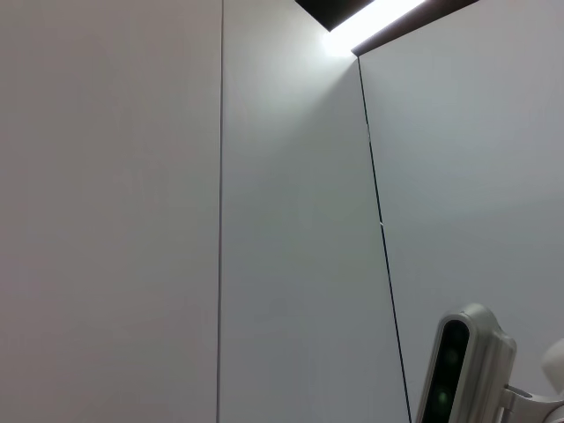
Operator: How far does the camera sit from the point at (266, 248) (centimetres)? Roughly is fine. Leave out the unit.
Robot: 73
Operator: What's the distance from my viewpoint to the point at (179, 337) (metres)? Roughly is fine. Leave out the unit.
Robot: 0.56
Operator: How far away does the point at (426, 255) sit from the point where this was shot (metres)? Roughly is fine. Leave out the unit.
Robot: 0.98
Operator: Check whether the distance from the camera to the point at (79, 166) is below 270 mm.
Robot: nope
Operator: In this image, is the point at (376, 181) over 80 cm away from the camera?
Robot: yep
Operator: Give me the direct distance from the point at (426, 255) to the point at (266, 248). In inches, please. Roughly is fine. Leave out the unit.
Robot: 15
